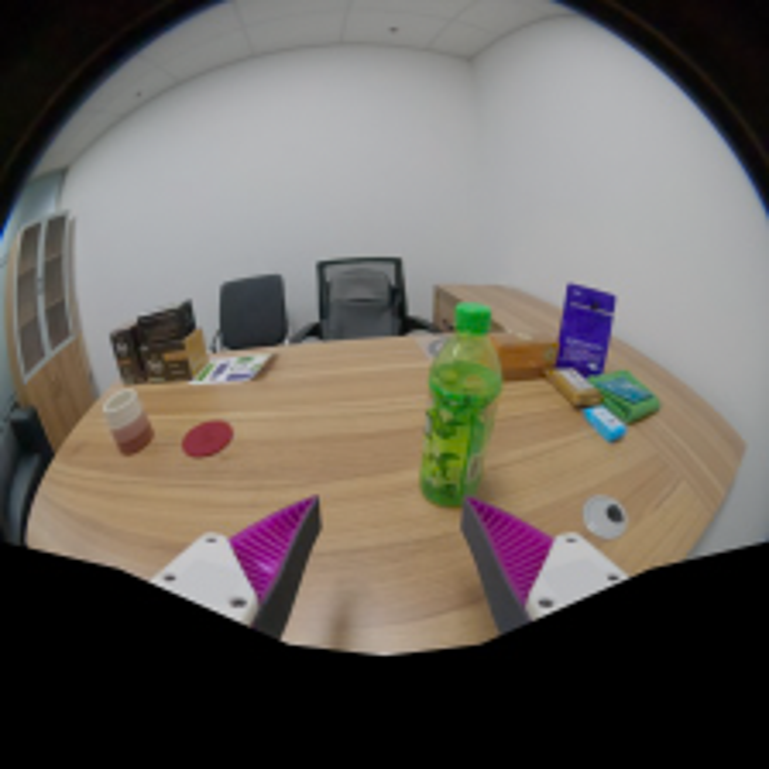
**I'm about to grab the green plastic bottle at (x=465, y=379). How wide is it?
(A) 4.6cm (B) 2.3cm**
A

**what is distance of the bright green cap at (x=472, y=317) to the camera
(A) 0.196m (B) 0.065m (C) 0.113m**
A

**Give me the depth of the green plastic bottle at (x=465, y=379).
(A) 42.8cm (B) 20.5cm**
B

